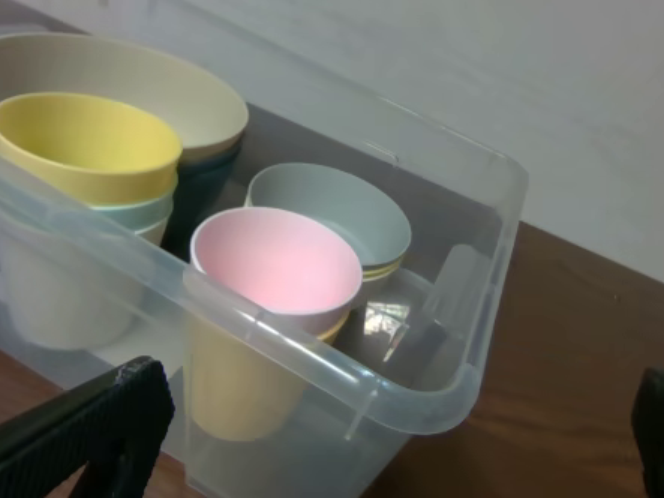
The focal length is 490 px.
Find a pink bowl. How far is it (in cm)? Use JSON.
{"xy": [267, 251], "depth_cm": 22.9}
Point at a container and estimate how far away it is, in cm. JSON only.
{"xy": [363, 384], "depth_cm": 13.3}
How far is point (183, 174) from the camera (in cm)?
29.3
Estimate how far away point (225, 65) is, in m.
0.414
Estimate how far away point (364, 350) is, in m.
0.339
